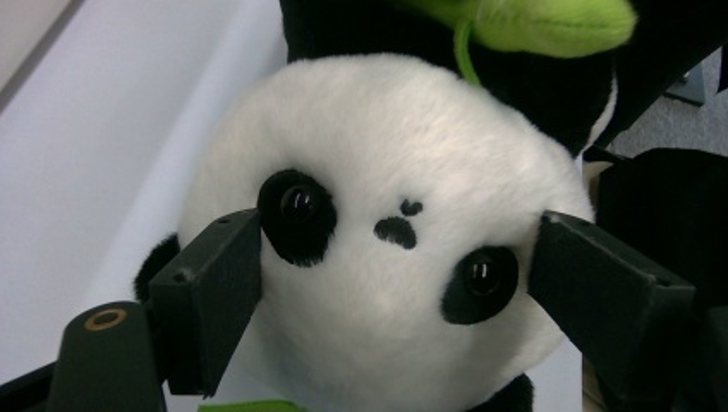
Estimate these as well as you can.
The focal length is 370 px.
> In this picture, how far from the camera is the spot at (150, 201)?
0.188 m
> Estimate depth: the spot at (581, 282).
0.072 m
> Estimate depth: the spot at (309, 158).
0.086 m
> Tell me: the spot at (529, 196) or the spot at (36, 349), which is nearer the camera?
the spot at (529, 196)
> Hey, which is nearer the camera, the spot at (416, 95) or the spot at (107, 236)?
the spot at (416, 95)
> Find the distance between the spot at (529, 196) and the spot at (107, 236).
0.189 m
